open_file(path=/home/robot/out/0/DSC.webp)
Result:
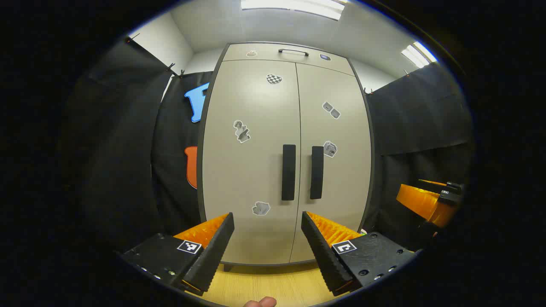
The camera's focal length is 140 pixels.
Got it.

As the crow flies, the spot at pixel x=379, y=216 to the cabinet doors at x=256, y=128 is 126.0 centimeters.
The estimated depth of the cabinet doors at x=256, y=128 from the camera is 32.5 centimeters.
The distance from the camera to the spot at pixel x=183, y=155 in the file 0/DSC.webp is 66.3 centimeters.
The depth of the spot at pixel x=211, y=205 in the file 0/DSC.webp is 30.4 centimeters.
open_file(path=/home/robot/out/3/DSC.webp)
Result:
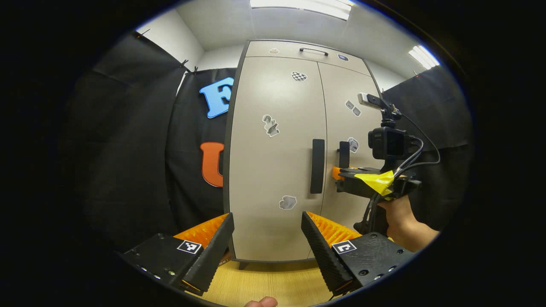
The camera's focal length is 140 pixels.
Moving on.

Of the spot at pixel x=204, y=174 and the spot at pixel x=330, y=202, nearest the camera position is the spot at pixel x=330, y=202.
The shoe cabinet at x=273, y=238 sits 32.4 centimeters from the camera.
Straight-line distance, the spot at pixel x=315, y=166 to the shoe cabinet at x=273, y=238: 26.4 centimeters.
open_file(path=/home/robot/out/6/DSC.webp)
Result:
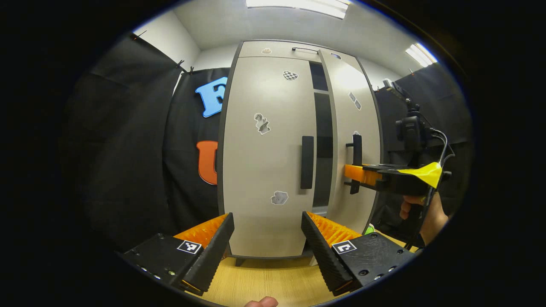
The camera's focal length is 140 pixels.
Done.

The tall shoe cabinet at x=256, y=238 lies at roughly 33.8 centimeters from the camera.
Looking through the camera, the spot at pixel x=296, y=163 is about 34.2 centimeters away.
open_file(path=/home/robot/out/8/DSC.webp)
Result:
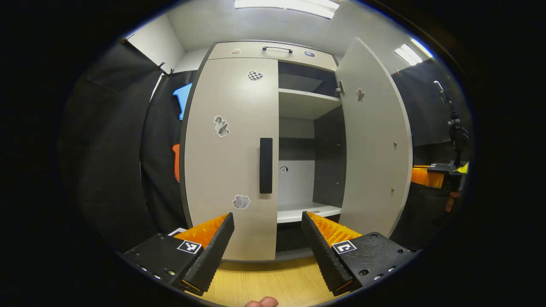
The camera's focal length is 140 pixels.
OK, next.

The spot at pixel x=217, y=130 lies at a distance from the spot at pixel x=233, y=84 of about 15.9 centimeters.
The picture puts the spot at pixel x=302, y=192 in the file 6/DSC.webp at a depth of 34.2 centimeters.
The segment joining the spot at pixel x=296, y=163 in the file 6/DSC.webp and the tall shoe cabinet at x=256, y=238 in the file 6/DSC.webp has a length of 28.4 centimeters.
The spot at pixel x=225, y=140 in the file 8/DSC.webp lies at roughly 32.0 centimeters from the camera.
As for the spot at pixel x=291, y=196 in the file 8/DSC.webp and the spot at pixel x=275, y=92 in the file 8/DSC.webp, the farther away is the spot at pixel x=291, y=196 in the file 8/DSC.webp.
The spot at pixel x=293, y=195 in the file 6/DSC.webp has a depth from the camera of 34.1 centimeters.
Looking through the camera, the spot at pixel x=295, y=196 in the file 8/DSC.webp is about 66.9 centimeters away.
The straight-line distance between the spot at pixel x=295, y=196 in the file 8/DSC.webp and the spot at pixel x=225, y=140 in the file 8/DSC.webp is 50.5 centimeters.
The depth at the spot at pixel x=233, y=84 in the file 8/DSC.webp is 32.6 centimeters.
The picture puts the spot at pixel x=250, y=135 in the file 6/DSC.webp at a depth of 33.6 centimeters.
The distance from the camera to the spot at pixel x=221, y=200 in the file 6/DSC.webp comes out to 33.0 centimeters.
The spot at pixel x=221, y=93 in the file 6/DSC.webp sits 74.8 centimeters from the camera.
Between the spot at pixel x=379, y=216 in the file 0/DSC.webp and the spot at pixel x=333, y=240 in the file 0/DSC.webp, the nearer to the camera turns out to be the spot at pixel x=333, y=240 in the file 0/DSC.webp.
